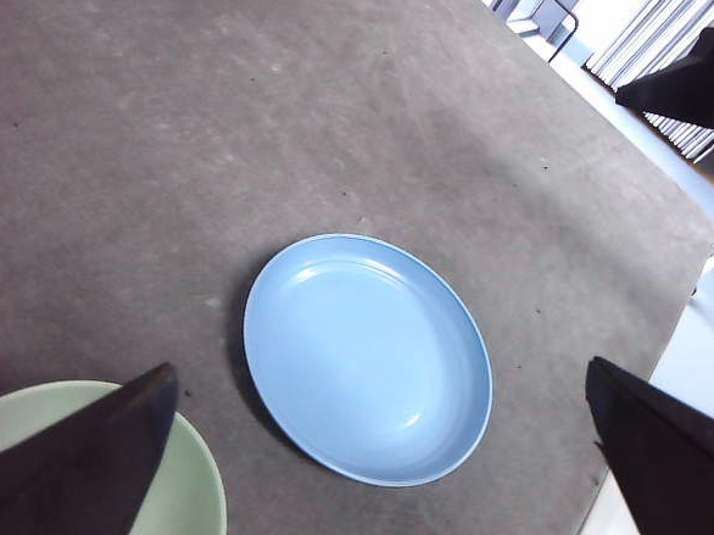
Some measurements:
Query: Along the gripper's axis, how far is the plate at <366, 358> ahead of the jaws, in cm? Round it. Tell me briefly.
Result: I'd say 26 cm.
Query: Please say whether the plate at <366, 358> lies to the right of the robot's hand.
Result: No.
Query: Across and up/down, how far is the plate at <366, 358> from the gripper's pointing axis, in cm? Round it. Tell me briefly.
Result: Shift 2 cm left and 16 cm down.
